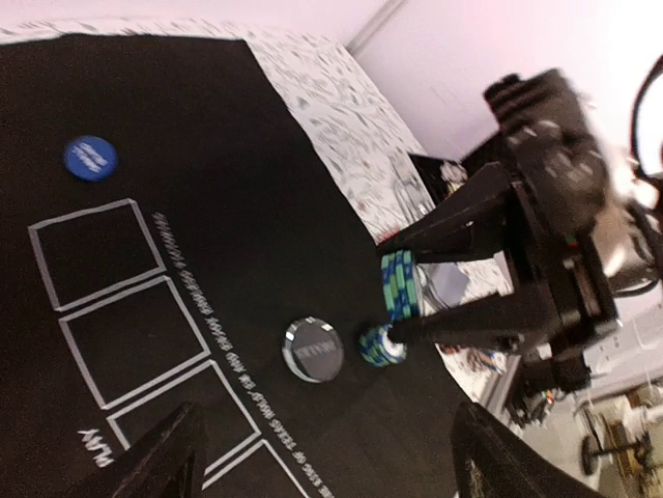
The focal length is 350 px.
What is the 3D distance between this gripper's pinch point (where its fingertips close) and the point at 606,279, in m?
0.121

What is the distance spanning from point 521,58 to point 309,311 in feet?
2.019

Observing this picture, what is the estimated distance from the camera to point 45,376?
0.571ft

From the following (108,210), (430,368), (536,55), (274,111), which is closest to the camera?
(108,210)

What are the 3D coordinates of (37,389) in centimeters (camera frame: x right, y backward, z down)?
(-19.3, -16.6, 9.6)

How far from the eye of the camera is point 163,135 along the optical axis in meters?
0.322

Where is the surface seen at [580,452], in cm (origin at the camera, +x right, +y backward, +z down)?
(60.3, -59.0, 49.5)

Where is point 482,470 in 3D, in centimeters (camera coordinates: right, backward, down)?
(4.0, -7.3, 5.8)

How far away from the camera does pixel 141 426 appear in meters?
0.201

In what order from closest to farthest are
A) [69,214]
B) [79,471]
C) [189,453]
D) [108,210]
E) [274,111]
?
[189,453], [79,471], [69,214], [108,210], [274,111]

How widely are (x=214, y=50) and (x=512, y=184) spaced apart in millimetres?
451

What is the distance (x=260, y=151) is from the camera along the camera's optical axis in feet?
1.300

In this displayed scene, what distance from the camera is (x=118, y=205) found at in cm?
26.4

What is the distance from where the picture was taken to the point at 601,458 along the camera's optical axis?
609 millimetres

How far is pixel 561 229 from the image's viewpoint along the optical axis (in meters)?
0.090

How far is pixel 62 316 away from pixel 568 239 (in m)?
0.304

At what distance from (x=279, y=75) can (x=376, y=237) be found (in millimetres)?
289

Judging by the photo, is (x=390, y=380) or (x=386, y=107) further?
(x=386, y=107)

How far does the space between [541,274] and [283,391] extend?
0.752 ft

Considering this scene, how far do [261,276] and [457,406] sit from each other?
0.299 metres

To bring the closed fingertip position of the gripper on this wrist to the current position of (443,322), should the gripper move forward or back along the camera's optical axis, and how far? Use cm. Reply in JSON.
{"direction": "forward", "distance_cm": 5.1}

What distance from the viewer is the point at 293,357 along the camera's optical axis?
11.74 inches

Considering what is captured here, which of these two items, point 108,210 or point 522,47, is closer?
point 108,210

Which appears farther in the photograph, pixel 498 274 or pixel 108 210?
pixel 498 274

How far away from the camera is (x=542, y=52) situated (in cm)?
51.7

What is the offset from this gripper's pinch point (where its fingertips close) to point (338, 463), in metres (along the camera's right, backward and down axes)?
(0.009, -0.182, 0.144)

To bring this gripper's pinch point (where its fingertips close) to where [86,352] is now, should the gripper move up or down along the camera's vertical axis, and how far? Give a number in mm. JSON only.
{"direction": "down", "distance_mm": 24}
